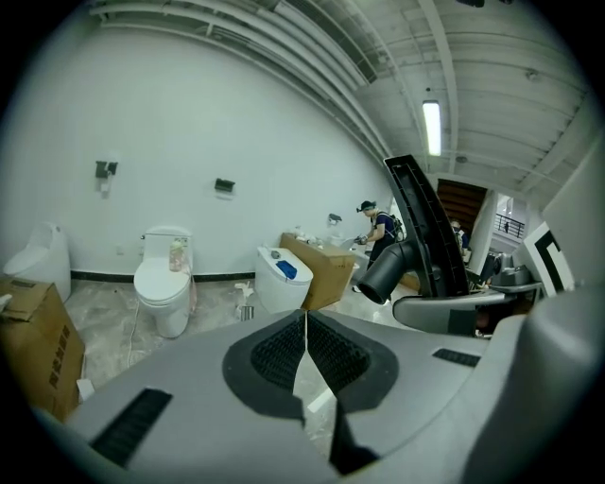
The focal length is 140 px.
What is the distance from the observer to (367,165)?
2.62 metres

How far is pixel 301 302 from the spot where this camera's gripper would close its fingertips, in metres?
1.19

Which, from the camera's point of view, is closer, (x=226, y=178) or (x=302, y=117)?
(x=226, y=178)

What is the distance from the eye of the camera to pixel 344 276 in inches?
62.46

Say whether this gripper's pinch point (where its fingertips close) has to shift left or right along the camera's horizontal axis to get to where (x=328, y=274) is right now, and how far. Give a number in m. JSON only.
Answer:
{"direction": "right", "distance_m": 0.227}

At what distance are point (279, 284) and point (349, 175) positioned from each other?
2164 millimetres

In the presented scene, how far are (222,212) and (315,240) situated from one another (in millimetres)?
1086

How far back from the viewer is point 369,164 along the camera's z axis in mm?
2646

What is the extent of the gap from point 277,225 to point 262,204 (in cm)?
33.0

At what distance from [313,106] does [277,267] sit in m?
2.05

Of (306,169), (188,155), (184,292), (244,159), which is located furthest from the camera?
(306,169)

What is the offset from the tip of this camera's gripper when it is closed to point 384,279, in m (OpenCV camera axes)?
(0.073, -0.013, 0.021)

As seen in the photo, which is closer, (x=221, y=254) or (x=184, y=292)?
(x=184, y=292)

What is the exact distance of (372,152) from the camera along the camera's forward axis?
238.3 centimetres

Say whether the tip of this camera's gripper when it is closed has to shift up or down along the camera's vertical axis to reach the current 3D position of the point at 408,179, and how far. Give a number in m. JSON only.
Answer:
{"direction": "up", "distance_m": 0.132}

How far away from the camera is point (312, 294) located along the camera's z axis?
54.37 inches

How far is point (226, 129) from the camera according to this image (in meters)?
1.04

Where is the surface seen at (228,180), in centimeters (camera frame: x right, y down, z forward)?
(-73.8, -57.5, 123.2)

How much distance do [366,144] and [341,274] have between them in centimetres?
236.2

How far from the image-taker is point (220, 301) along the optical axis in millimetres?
1171

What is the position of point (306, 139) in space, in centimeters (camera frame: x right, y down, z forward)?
(3.1, -127.3, 160.2)

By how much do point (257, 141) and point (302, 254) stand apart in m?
1.29

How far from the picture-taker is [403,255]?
0.14m

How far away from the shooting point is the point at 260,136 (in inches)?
49.76

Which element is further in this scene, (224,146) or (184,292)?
(224,146)

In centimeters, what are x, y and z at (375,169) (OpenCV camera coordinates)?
(162.6, -158.8, 286.9)

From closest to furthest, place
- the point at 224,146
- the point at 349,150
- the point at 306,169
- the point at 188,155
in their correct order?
the point at 188,155 < the point at 224,146 < the point at 306,169 < the point at 349,150
